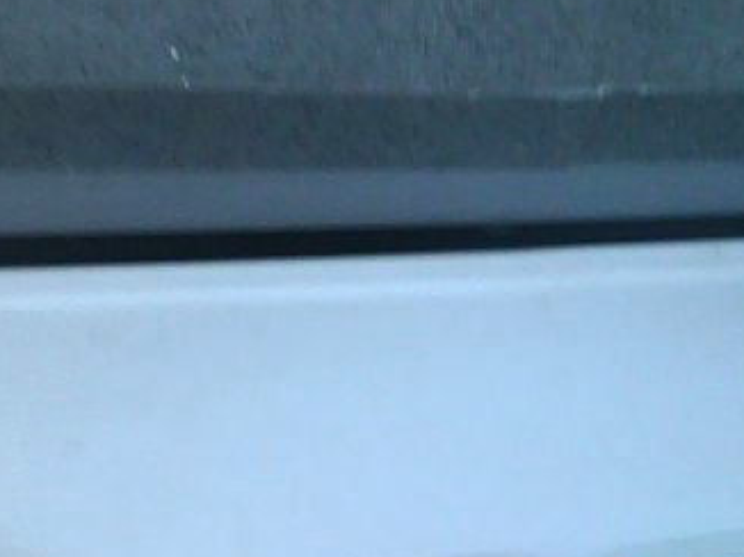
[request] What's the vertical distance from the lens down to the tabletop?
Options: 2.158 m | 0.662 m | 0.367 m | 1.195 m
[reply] 0.367 m
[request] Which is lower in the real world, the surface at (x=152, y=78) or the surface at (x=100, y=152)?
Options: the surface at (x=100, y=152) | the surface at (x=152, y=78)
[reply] the surface at (x=100, y=152)
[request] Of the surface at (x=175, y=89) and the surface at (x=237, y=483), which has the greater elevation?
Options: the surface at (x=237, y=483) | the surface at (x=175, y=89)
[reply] the surface at (x=175, y=89)
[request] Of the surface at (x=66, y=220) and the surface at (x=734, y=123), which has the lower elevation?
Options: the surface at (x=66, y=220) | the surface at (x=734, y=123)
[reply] the surface at (x=66, y=220)
